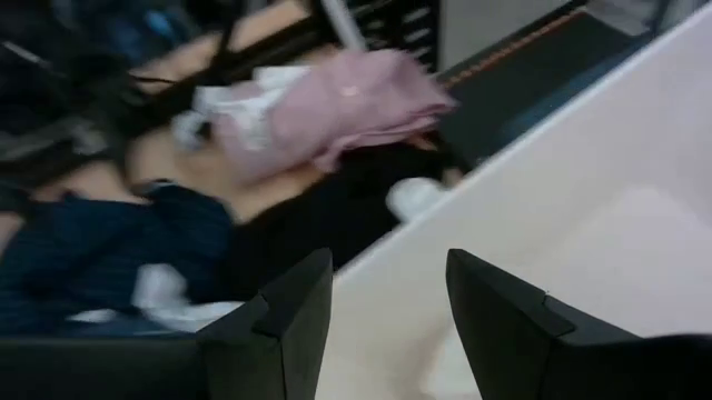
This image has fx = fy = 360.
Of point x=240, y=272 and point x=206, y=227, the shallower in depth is point x=240, y=272.
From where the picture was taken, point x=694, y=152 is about 31.2 cm away.
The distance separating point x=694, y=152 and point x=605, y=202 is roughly 7.8 cm.
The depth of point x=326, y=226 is 36.9 cm.
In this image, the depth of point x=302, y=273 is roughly 8.5 cm.
